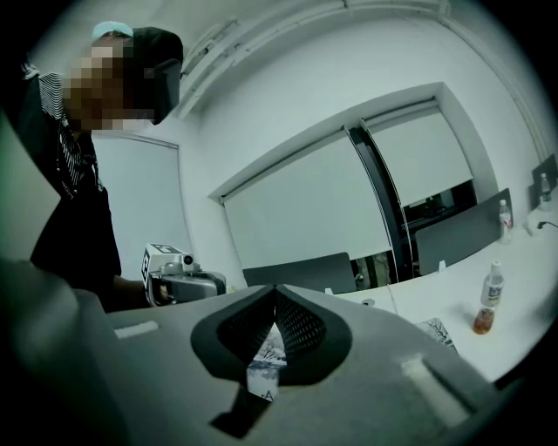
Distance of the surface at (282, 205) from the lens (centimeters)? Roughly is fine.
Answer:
99
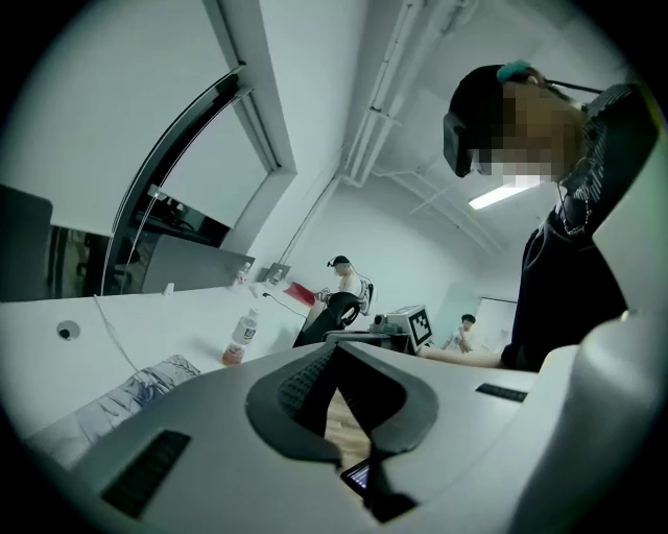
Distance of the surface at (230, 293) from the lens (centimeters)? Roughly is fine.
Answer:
88
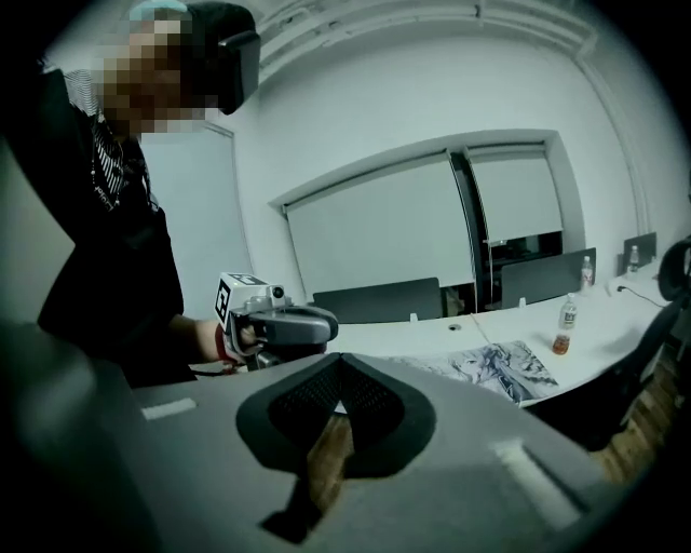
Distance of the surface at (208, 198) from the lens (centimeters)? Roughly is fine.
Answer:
76
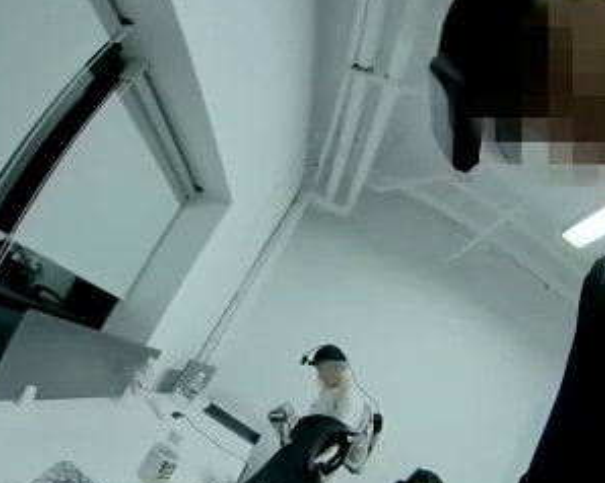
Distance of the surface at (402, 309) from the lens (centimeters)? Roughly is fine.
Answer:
275
